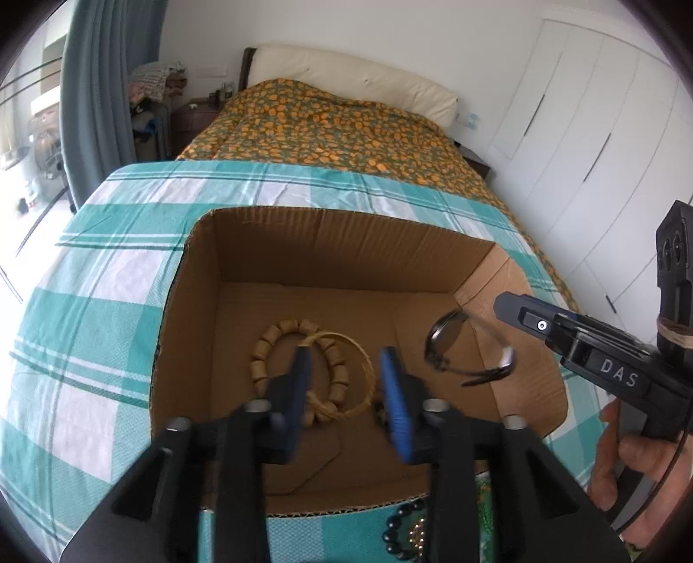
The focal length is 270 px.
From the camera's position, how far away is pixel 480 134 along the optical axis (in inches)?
82.23

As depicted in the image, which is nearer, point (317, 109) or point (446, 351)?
point (446, 351)

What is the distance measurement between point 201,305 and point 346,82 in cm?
201.1

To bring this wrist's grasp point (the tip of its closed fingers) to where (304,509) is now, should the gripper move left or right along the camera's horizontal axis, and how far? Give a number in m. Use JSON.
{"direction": "left", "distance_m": 0.018}

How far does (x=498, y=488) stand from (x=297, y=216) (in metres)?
0.204

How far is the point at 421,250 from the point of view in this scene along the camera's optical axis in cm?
25.2

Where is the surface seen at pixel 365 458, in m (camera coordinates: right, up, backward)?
(0.017, -0.134, -0.178)

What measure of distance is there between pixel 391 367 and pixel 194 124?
223.8 cm

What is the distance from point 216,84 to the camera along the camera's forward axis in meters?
1.492

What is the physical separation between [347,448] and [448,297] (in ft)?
0.704

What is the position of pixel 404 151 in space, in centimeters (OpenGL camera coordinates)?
(37.4, 83.8, -148.1)

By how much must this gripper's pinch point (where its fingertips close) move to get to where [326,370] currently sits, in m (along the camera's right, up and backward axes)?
(-0.014, -0.034, -0.085)

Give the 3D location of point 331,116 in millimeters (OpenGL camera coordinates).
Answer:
(-77, 1103, -1478)

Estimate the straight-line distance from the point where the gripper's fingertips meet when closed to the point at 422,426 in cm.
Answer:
6.4

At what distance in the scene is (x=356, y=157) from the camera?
4.053ft

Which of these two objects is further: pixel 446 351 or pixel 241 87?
pixel 241 87

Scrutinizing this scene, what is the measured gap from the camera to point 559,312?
0.118 metres

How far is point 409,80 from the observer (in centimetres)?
157.3

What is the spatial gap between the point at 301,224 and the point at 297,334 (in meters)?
0.094

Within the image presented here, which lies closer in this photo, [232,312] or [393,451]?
[393,451]

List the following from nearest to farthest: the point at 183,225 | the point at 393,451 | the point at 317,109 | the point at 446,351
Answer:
the point at 393,451, the point at 446,351, the point at 183,225, the point at 317,109

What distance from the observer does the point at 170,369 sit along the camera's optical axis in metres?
0.123

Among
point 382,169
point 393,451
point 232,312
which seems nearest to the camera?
point 393,451

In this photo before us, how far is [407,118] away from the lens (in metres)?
1.684

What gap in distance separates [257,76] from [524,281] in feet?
6.880

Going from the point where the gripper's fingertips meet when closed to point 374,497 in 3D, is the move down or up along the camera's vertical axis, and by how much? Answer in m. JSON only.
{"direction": "down", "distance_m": 0.076}

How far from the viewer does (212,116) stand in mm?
1528
